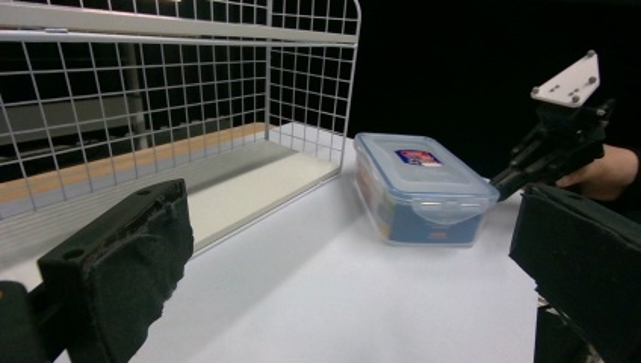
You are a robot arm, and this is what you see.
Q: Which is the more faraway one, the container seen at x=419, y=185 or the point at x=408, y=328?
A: the container seen at x=419, y=185
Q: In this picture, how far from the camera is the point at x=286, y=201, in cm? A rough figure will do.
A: approximately 41 centimeters
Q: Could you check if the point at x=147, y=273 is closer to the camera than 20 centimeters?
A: yep
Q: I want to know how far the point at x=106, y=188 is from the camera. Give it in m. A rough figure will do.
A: approximately 0.38 meters
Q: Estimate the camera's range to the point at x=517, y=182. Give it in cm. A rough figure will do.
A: approximately 38 centimeters
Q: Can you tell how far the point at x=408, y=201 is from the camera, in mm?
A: approximately 319 millimeters
